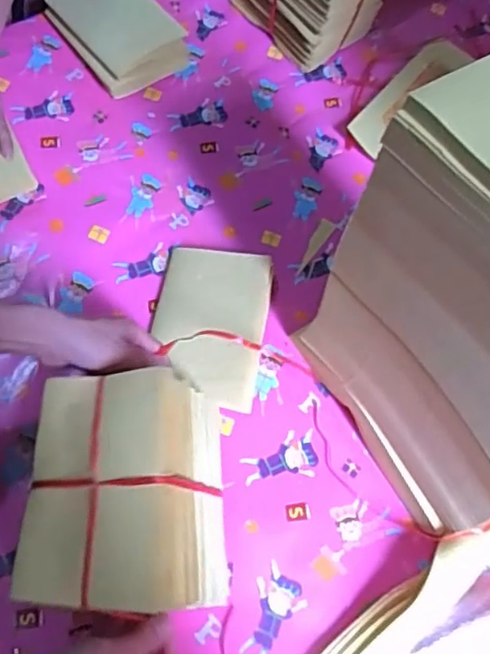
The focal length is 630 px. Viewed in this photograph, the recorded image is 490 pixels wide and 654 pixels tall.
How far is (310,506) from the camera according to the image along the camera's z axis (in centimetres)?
63.5

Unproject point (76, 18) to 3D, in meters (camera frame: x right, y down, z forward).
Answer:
(-0.207, -0.380, 0.724)

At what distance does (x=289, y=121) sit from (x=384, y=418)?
387 mm

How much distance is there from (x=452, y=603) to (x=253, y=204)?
1.442ft

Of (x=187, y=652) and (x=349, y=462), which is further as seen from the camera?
(x=349, y=462)

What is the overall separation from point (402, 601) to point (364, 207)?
13.54 inches

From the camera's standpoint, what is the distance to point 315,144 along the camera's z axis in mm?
769

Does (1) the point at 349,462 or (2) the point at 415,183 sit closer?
(2) the point at 415,183

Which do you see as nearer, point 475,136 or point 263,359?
point 475,136

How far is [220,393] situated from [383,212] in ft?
0.850

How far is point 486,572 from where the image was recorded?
2.000 feet

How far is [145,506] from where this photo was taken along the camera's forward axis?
1.495 feet

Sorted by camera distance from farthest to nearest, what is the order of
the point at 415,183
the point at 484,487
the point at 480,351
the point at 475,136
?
1. the point at 484,487
2. the point at 480,351
3. the point at 415,183
4. the point at 475,136

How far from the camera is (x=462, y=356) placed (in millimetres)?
463

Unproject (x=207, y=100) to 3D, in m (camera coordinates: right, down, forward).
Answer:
(-0.048, -0.286, 0.765)

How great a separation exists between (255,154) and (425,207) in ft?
1.273

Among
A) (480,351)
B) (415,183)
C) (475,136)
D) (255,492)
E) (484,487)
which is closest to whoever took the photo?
(475,136)

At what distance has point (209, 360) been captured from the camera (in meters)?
0.611

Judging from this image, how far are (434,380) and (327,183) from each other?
0.331m

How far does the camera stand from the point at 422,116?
366 mm

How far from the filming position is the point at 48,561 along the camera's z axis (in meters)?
0.461

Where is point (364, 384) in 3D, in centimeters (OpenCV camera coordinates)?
(11.1, 5.1, 60.8)

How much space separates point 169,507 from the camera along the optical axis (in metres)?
0.456
